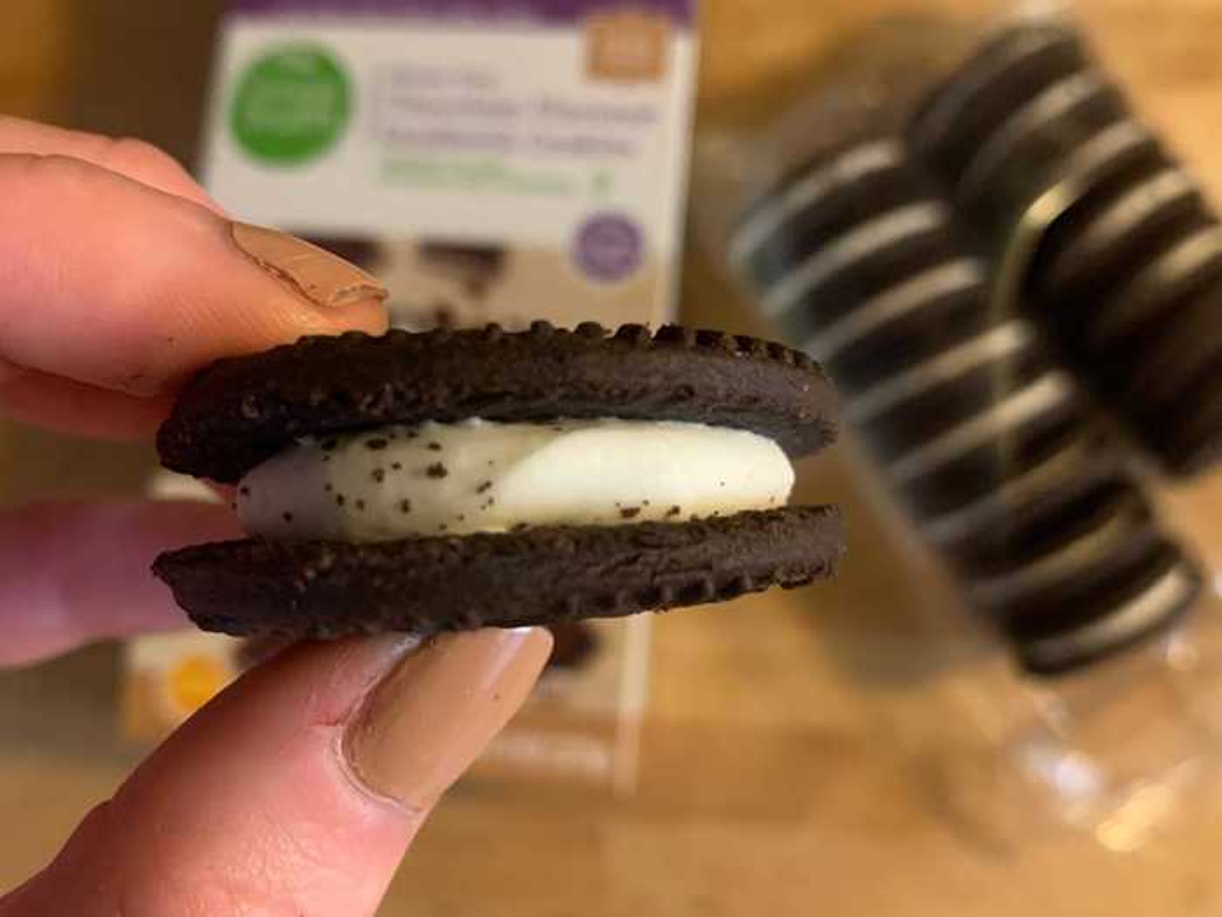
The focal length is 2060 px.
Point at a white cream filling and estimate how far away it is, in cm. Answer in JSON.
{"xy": [510, 477], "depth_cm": 14.2}
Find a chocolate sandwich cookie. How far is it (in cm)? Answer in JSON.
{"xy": [500, 475], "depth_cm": 14.2}
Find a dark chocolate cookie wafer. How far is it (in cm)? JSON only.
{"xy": [494, 575], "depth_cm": 13.3}
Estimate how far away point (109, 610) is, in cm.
21.0
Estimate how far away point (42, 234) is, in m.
0.16
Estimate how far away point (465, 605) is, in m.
0.13
